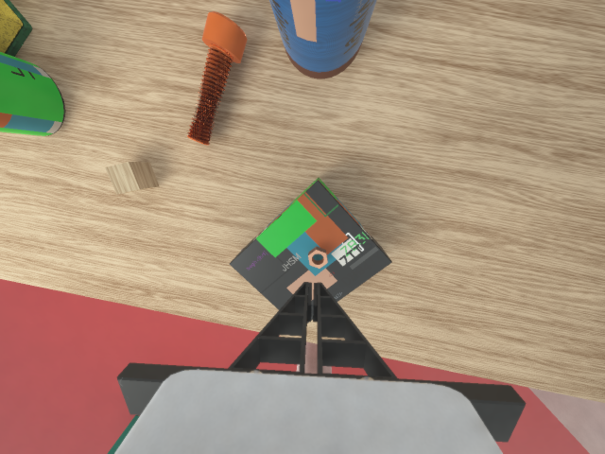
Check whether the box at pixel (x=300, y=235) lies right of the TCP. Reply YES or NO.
NO
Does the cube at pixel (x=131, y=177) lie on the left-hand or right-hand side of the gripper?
left
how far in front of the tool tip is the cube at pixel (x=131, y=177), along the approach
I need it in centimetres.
8.5
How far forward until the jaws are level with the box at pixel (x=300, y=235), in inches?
2.7
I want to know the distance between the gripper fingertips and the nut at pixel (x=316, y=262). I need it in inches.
2.5
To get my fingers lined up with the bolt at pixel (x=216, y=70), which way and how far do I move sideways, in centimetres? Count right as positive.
-8.2
